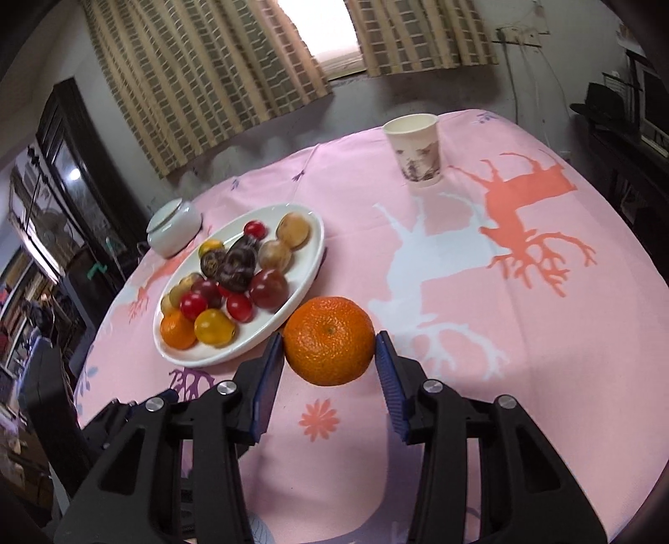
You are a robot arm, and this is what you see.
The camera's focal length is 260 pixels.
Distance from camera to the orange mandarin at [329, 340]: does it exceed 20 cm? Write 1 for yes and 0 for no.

0

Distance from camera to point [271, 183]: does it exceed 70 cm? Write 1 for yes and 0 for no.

0

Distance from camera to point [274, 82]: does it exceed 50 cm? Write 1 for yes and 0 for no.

1

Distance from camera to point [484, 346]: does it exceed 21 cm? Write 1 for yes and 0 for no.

0

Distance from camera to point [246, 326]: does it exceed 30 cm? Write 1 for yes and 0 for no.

0

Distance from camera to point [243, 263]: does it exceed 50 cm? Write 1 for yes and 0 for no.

0

